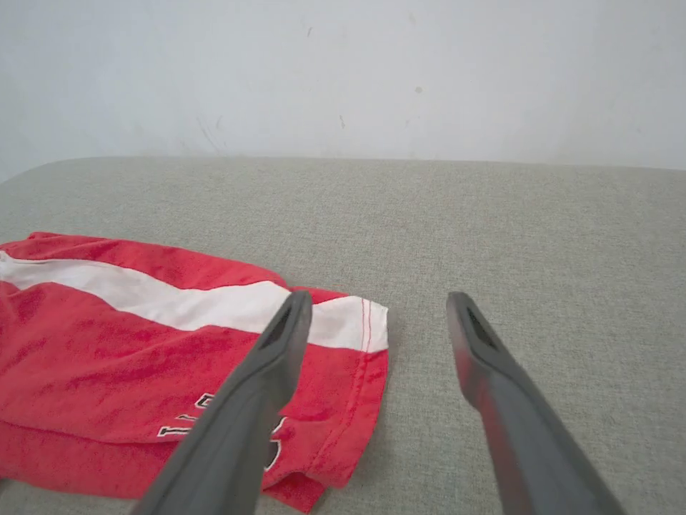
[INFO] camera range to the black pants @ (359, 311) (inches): not in this picture
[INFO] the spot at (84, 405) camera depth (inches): 8
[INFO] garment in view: true
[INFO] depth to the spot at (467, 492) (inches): 6
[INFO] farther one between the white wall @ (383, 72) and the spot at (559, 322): white wall @ (383, 72)
